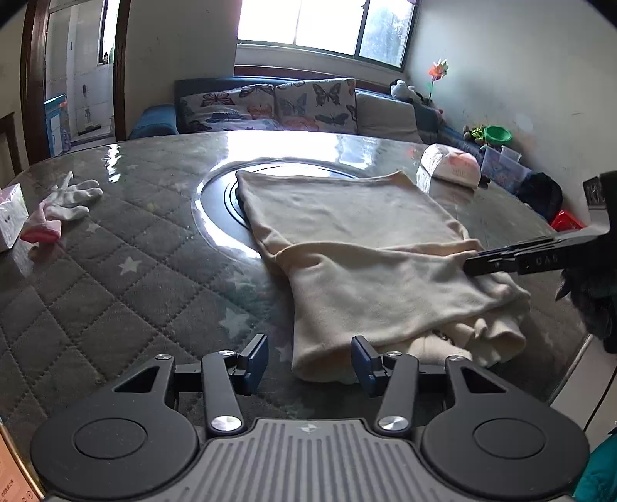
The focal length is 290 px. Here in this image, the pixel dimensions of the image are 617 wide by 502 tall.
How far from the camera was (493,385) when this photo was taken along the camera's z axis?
0.230ft

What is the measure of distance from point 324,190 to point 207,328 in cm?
26.4

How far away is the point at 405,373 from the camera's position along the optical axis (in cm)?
8.4

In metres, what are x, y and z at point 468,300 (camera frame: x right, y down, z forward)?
(0.136, 0.025, 0.217)

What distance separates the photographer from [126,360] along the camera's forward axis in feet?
0.505

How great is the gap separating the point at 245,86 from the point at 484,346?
2019mm

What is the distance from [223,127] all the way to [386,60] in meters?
2.141

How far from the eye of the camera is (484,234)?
380 mm

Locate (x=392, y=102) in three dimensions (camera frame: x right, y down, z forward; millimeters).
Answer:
(691, -1404, 2003)

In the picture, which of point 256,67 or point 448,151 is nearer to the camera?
point 448,151

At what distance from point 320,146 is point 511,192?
6.382 feet

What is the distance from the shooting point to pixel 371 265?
0.236m

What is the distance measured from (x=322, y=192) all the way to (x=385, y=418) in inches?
13.79

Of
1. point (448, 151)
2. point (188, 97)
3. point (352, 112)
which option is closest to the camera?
point (448, 151)

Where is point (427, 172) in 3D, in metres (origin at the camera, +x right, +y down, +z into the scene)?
(0.254, -0.214, 0.556)

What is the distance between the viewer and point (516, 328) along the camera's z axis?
203 millimetres

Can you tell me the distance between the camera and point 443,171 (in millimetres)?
518

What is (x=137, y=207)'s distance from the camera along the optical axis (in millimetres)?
291

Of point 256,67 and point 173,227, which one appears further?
point 256,67

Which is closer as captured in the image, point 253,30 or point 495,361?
point 495,361

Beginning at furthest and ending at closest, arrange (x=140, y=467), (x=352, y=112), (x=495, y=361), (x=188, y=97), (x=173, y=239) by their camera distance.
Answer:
(x=352, y=112) → (x=188, y=97) → (x=173, y=239) → (x=495, y=361) → (x=140, y=467)

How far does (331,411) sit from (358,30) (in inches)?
127.15

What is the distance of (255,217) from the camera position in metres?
0.292
